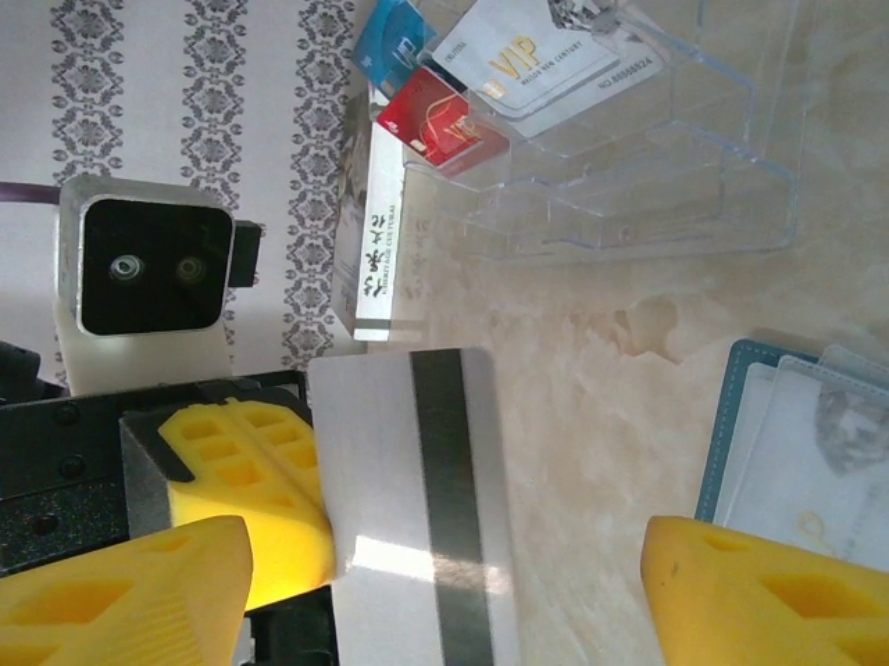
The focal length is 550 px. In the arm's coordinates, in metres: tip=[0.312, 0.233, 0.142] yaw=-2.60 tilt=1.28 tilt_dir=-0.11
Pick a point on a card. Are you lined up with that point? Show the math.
Card: pixel (410, 515)
Going straight down, the gripper lands at: (479, 542)
Offset right in the image ≈ -0.013 m
Offset up in the image ≈ 0.003 m
Image right, in the arm's axes = (cos(yaw), sin(yaw)) = (cos(-2.60), sin(-2.60)) = (-0.857, -0.516)
Image up, in the arm's axes = (-sin(yaw), cos(yaw)) = (0.516, -0.857)
Move = offset right × image right + offset up × image up = -0.013 × (-0.857, -0.516) + 0.003 × (0.516, -0.857) = (0.013, 0.004) m
New position = tip + move = (0.312, 0.233) + (0.013, 0.004) = (0.325, 0.237) m
Length of the move = √(0.013² + 0.004²) = 0.014 m
Lined up (within 0.02 m)? 0.014 < 0.02, so yes
